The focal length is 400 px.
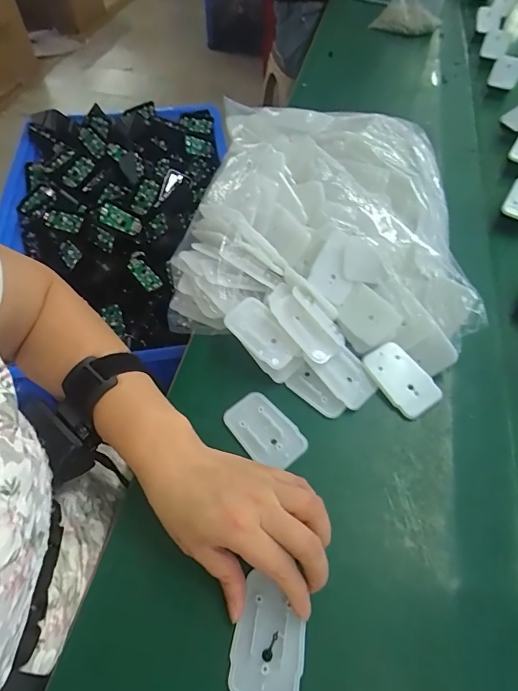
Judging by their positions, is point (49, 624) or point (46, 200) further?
point (46, 200)

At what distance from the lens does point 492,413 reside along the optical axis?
1.181 ft

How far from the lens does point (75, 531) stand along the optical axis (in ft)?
0.99

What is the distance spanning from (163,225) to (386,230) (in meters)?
0.42

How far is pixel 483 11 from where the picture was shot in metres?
0.75

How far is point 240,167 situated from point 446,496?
38.0cm

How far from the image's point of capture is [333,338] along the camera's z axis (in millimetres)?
366

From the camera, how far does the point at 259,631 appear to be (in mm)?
264

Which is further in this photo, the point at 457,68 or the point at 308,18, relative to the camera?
the point at 308,18

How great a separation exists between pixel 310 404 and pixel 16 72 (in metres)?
2.18

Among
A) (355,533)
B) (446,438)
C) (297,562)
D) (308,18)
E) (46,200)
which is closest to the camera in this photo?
(297,562)

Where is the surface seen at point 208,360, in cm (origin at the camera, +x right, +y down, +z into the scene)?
(-4.9, 1.5, 38.9)

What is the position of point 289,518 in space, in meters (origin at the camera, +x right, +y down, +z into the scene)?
(0.020, 0.111, 0.259)

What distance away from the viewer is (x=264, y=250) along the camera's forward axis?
40.1 centimetres

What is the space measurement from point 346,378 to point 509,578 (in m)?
0.18

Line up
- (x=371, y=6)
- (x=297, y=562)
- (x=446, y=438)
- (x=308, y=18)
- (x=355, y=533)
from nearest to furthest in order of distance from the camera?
(x=297, y=562), (x=355, y=533), (x=446, y=438), (x=371, y=6), (x=308, y=18)

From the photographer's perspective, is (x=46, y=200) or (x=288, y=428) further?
(x=46, y=200)

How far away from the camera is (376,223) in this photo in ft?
1.22

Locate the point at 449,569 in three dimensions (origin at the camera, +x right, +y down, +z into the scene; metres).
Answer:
(0.134, 0.157, 0.283)

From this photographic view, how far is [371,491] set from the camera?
31.5 centimetres

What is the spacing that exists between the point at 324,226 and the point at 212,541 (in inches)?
11.82

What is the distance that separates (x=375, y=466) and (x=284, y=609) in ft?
0.40

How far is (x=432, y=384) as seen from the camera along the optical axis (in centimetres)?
35.4
